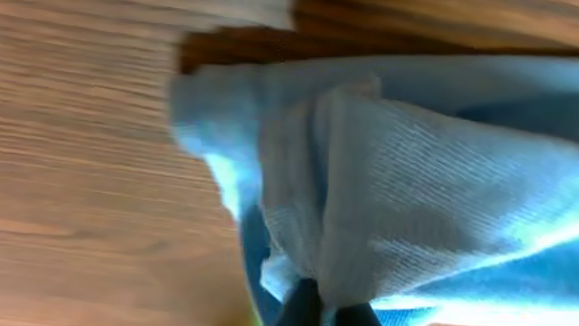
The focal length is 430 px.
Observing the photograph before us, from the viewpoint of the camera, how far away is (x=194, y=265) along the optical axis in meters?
0.243

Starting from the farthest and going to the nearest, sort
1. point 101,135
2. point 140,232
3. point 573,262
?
1. point 140,232
2. point 101,135
3. point 573,262

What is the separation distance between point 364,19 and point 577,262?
0.335 ft

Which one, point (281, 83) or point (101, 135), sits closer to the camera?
point (281, 83)

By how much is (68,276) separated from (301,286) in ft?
0.782

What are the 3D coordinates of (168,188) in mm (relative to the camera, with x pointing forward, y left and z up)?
(179, 48, -10)

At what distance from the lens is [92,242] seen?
9.14 inches

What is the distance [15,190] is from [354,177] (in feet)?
0.548

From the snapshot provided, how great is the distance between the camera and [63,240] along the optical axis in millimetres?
235

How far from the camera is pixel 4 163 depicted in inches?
7.01

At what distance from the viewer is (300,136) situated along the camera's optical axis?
4.33 inches

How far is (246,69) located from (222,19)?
1.4 centimetres

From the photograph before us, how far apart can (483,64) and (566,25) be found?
21mm

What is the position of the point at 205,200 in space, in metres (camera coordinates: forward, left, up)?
(0.183, 0.034, -0.015)

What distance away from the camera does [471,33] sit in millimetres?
101

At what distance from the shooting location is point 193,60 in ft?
0.398

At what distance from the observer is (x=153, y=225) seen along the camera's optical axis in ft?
0.683

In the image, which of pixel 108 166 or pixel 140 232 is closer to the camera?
pixel 108 166

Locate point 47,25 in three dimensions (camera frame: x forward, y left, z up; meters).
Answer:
(0.118, 0.063, 0.036)

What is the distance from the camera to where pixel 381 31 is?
0.104 meters

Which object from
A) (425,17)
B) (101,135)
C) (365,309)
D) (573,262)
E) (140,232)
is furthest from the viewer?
(140,232)

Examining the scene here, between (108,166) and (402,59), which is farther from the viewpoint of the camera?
(108,166)

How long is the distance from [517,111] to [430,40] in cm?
3.0
